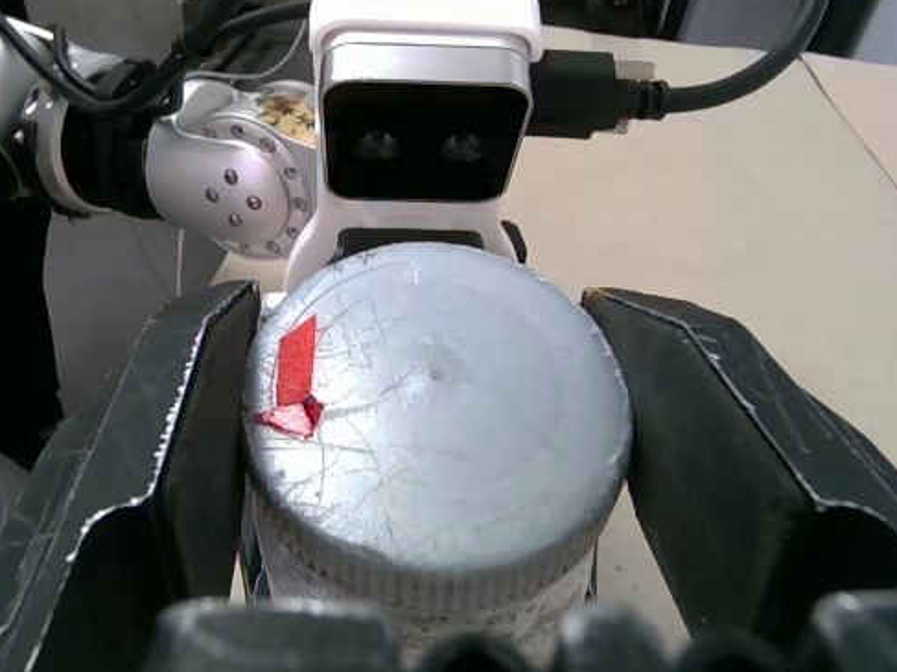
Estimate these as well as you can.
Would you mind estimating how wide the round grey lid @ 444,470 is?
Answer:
roughly 0.044 m
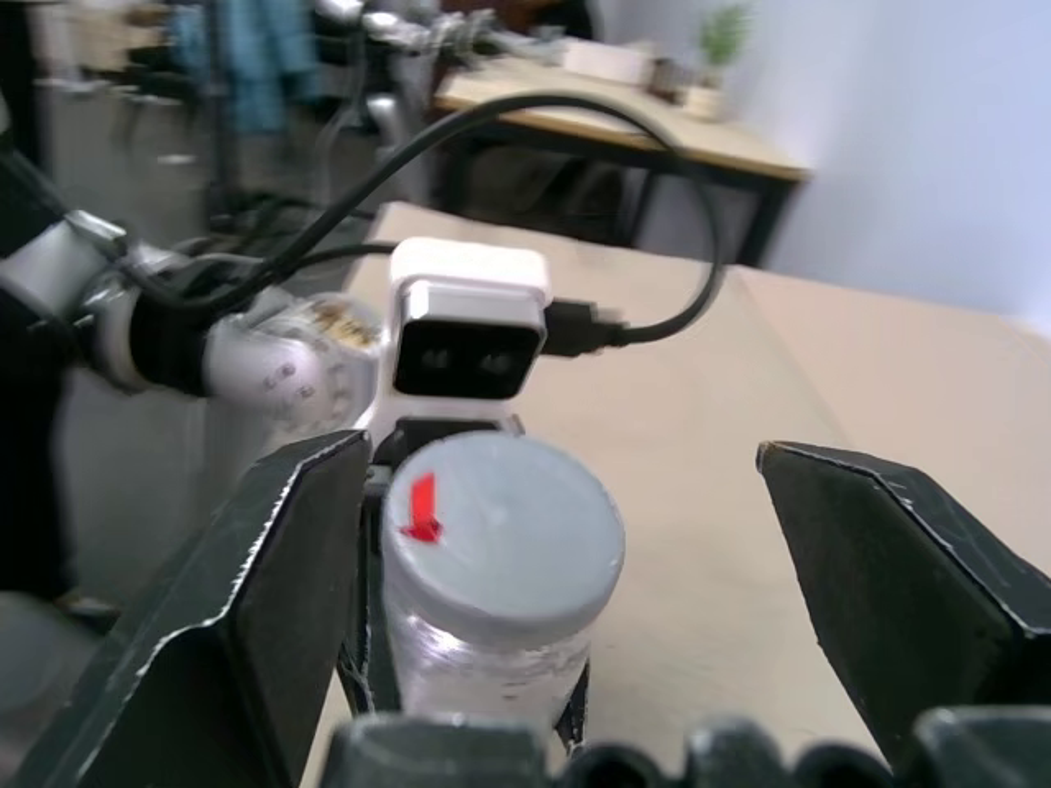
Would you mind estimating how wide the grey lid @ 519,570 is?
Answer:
roughly 0.046 m
